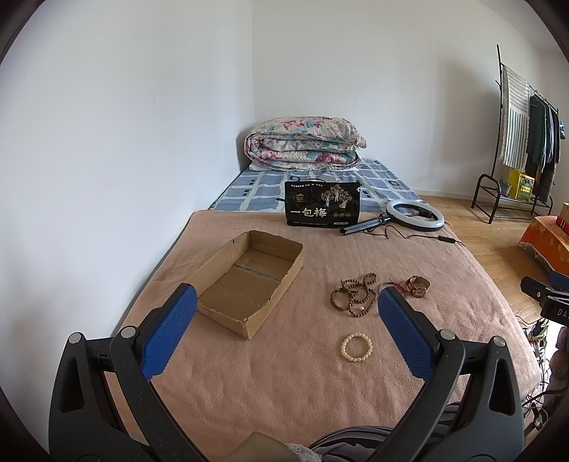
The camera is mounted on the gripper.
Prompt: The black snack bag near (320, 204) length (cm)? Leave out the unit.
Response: 23.6

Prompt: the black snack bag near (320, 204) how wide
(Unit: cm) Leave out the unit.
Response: 14.7

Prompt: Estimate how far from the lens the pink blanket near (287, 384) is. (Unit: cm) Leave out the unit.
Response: 28.6

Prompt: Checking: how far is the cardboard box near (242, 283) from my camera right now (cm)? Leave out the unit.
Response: 49.0

